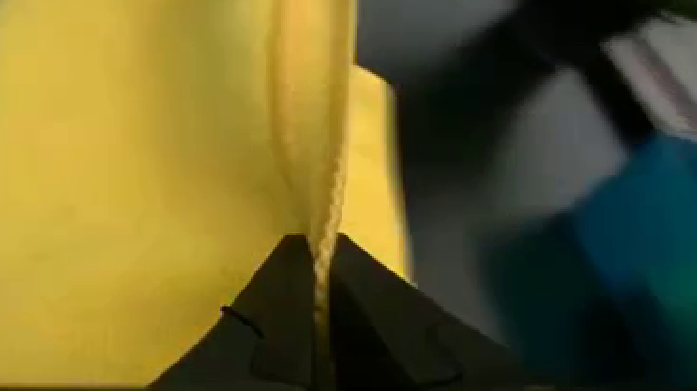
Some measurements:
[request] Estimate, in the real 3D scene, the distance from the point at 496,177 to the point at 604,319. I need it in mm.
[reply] Approximately 89 mm.
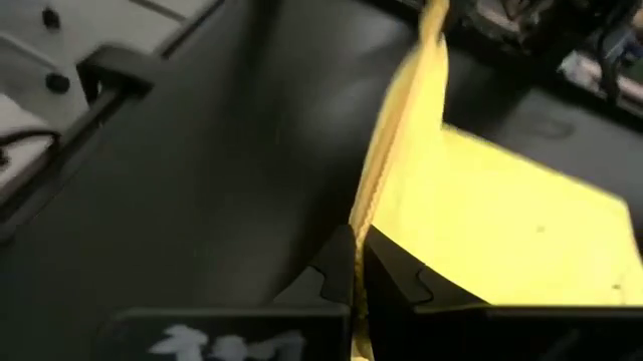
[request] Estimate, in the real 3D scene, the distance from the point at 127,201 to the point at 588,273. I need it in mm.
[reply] Approximately 302 mm.
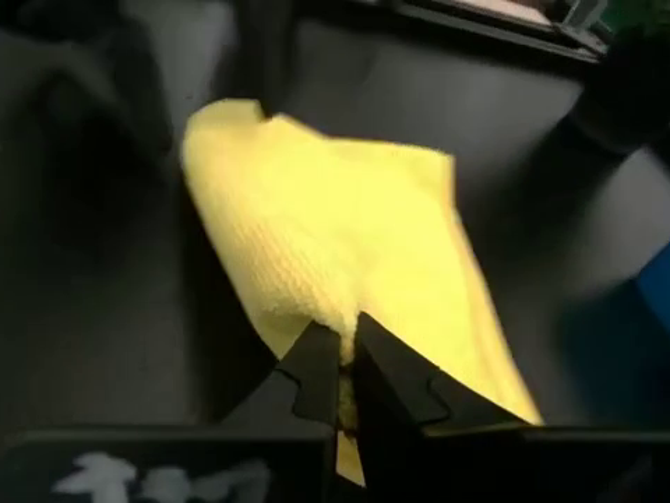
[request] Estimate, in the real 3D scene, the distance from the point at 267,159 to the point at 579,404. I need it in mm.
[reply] Approximately 180 mm.
